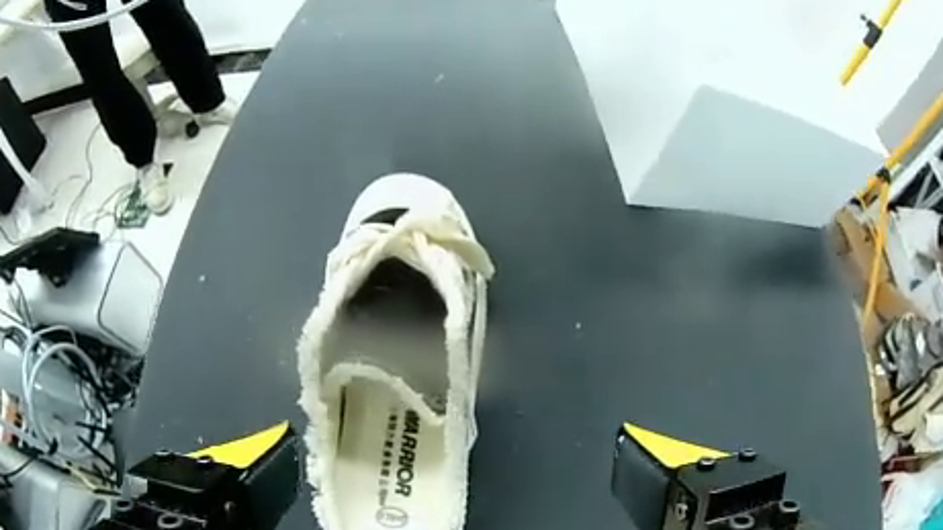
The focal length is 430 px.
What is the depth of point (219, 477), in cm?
7.4
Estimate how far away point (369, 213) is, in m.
0.264
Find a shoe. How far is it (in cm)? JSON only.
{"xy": [391, 420], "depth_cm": 23.4}
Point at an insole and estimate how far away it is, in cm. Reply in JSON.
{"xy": [387, 473], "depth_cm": 21.9}
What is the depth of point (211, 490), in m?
0.069
